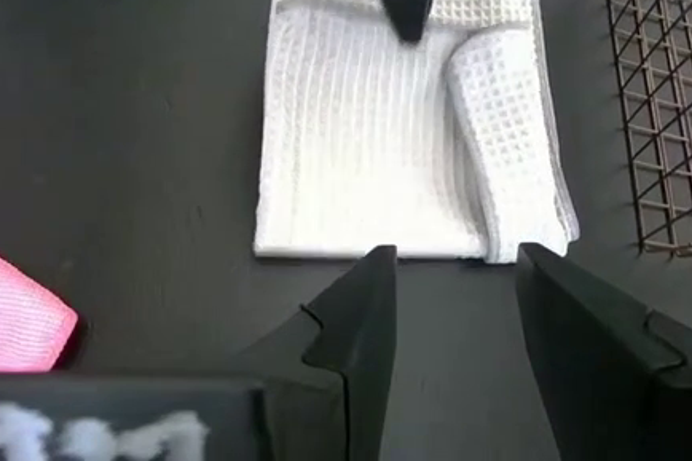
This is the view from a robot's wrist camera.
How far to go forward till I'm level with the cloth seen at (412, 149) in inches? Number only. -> 7.4
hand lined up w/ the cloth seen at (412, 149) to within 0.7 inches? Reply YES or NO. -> NO.
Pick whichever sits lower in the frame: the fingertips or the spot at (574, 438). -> The spot at (574, 438).
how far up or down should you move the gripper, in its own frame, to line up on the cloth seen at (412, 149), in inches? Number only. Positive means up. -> -1.3
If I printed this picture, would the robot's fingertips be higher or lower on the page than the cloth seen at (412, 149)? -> Lower.
